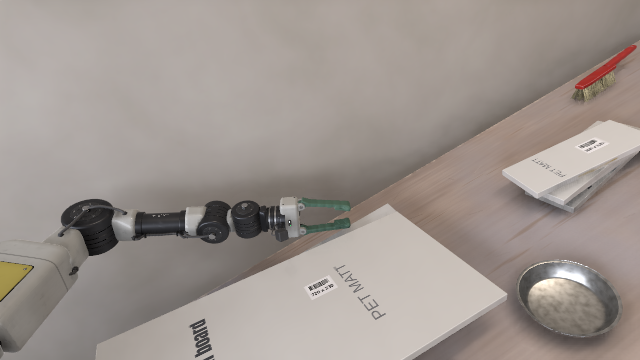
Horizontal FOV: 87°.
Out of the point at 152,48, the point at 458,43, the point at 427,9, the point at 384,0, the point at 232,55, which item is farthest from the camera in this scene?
the point at 458,43

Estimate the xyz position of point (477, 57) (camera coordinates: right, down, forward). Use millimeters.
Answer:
(556, -432, 1198)

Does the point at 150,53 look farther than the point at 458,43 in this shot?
No

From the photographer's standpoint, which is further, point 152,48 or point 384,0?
point 384,0

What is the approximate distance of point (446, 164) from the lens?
1.11m

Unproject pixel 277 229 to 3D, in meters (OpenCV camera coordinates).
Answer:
(-0.108, 0.126, 0.861)

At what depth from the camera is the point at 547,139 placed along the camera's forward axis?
1046 millimetres

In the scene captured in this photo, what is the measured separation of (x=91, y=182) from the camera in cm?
88.4

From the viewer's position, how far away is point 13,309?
57.4 cm

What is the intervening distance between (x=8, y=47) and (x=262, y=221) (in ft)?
2.13

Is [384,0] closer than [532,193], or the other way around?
[532,193]

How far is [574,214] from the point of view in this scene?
2.675ft

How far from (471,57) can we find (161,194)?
111.1 cm

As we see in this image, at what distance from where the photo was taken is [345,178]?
1203mm

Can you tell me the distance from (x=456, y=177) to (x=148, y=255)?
0.97 meters

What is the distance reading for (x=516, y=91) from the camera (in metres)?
1.35

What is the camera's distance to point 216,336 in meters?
0.64

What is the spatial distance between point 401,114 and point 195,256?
83.9 centimetres

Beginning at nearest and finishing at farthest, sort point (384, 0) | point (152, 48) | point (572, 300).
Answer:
point (572, 300) → point (152, 48) → point (384, 0)

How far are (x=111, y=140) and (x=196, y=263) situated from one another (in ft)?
1.54

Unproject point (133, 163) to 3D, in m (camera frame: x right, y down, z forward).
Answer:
(-0.497, -0.044, 0.904)

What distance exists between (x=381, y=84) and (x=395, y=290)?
2.219 ft

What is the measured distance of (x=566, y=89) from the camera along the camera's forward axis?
3.976 ft
